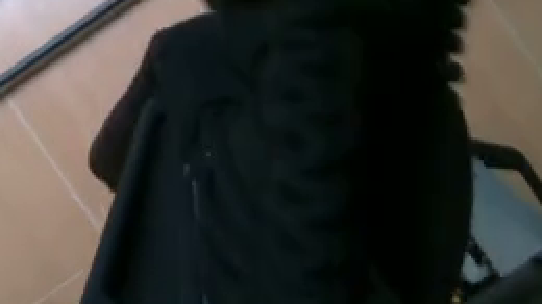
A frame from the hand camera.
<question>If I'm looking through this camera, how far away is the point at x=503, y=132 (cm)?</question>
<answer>About 130cm.</answer>
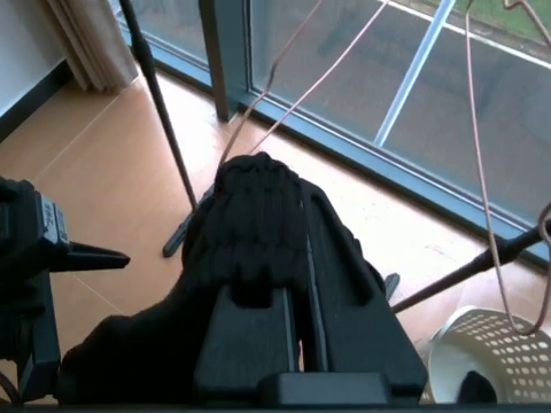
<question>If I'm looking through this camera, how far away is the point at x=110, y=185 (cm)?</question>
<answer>About 146cm.</answer>
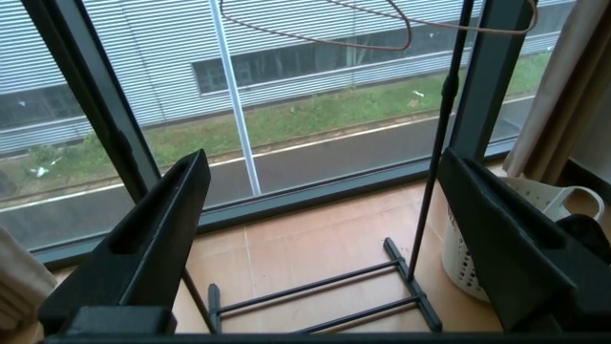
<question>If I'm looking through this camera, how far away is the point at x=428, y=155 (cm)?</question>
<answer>About 165cm.</answer>
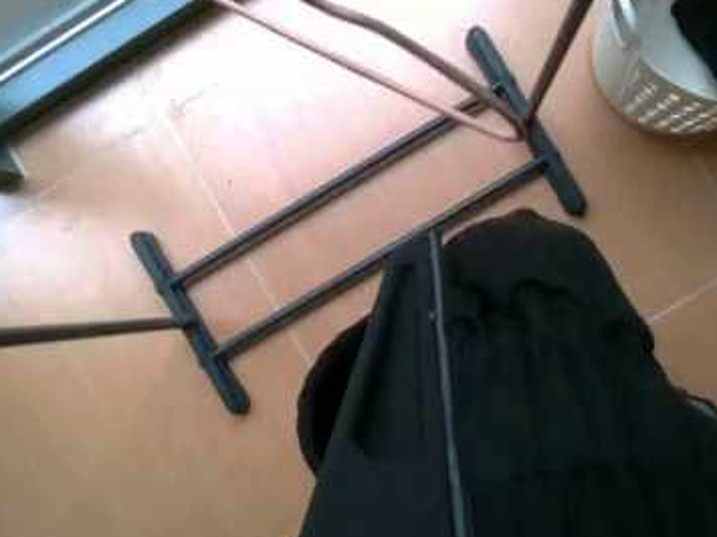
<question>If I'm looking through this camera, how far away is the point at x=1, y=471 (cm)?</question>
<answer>About 130cm.</answer>
